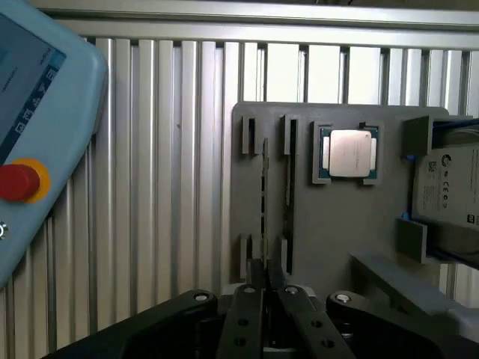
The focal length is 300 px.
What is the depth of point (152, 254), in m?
0.285
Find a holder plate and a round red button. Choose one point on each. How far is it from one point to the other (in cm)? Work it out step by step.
Holder plate: pixel (329, 224), depth: about 28.1 cm
Round red button: pixel (18, 182), depth: about 22.3 cm
Offset across the image: about 25.9 cm
Depth offset = 28.1 - 22.3 = 5.8 cm
Distance = sqrt(offset across the image^2 + depth offset^2) = sqrt(25.9^2 + 5.8^2) = 26.5 cm
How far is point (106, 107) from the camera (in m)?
0.277
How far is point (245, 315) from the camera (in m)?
0.089
